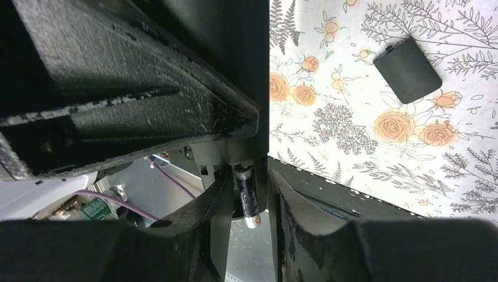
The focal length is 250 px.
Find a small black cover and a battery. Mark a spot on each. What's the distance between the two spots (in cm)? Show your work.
Small black cover: pixel (403, 66), depth ~ 24.1 cm
Battery: pixel (242, 173), depth ~ 13.2 cm
Gap across the image ~ 17.5 cm
Depth gap = 24.1 - 13.2 = 10.9 cm
Straight-line distance = sqrt(gap across the image**2 + depth gap**2) = sqrt(17.5**2 + 10.9**2) = 20.6 cm
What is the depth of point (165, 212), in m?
0.70
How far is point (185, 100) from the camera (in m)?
0.09
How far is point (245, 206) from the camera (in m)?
0.15
